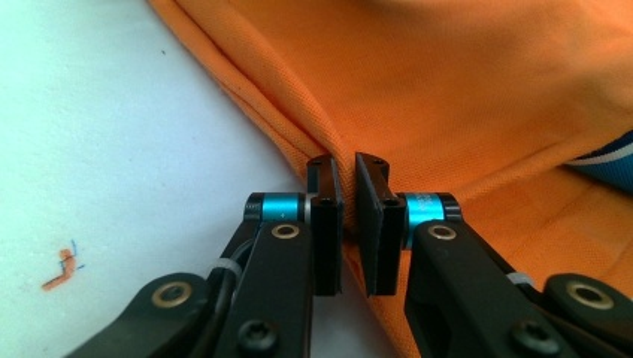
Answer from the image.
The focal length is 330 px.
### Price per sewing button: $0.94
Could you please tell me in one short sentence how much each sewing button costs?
Each sewing button costs $0.94.

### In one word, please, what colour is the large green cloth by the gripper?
Orange

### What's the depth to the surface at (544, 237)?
11.7 centimetres.

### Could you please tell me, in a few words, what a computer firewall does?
Filters network traffic

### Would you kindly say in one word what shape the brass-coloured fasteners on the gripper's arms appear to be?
Round

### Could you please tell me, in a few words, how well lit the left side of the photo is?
Brightly lit

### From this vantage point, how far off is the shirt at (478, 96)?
14.9 centimetres.

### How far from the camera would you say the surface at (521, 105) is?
15.2 centimetres.

